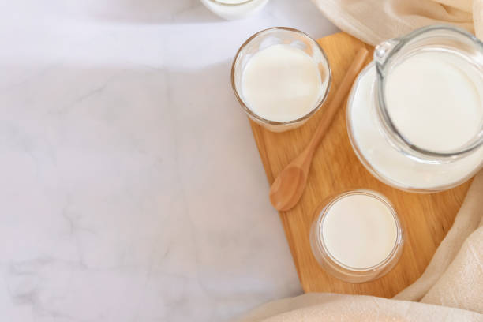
What distance is there between the glass of milk at (280,78) and the spoon handle at (337,101)? (Unit: millimeters) Roughly is fine. Tell me briefly.
Answer:
About 50 mm.
How broad is the spoon handle? (Unit: millimeters) Roughly is fine. Tell me briefly.
Answer:
The spoon handle: about 8 mm.
length the wooden spoon please
(Unit: millimeters) Roughly is fine. Answer in a sentence.
Answer:
I make the wooden spoon about 149 mm.
Give an estimate of the distance between the wooden spoon at (303,162) and the spoon bowl at (288,188). (Unit: millimeters) Roughly is fine. Tell me briefly.
Answer:
Roughly 25 mm in a straight line.
